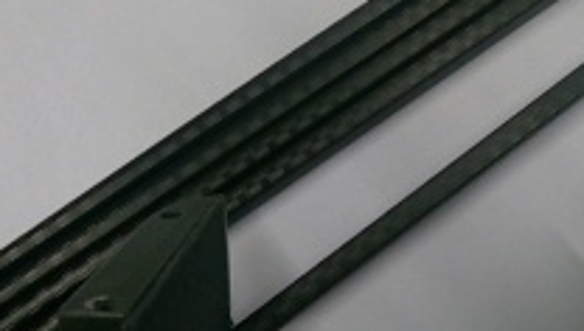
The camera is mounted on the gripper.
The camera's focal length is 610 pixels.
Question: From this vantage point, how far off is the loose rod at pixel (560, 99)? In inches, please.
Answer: 4.6in

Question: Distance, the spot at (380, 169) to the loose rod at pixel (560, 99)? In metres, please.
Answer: 0.039m

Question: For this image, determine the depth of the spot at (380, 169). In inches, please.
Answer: 4.6in

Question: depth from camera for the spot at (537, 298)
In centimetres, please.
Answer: 10.1cm

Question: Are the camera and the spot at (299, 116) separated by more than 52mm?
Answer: yep

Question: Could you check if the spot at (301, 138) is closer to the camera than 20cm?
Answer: yep

